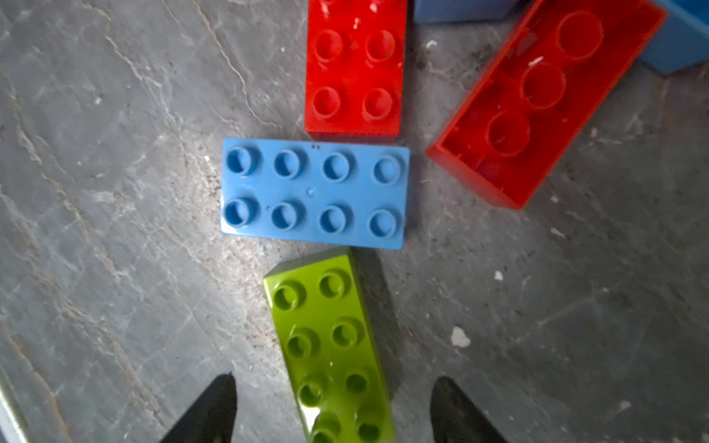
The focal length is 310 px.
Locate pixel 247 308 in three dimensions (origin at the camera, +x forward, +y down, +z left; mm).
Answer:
(128, 34, 45)

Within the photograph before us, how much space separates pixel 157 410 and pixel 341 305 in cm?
10.1

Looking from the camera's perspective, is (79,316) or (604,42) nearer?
(604,42)

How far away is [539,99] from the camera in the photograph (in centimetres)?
9.8

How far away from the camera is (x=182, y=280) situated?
12.8 centimetres

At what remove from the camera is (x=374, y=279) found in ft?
0.409

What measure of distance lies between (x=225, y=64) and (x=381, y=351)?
0.125 metres

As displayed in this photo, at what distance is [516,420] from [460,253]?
0.066 metres

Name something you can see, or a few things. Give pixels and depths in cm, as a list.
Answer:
- upturned red brick [548,80]: 9.6 cm
- lone green brick [332,353]: 10.7 cm
- blue brick [313,192]: 10.2 cm

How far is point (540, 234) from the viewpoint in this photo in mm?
121

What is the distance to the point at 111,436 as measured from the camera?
0.446 ft

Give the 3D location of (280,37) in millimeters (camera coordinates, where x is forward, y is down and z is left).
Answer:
(117, -67, 29)

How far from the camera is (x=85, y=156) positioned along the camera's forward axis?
12.5cm

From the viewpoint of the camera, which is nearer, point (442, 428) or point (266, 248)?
point (442, 428)

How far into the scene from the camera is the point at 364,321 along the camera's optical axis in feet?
0.349

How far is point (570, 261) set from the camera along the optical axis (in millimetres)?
121

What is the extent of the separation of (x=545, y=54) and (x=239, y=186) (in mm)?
104
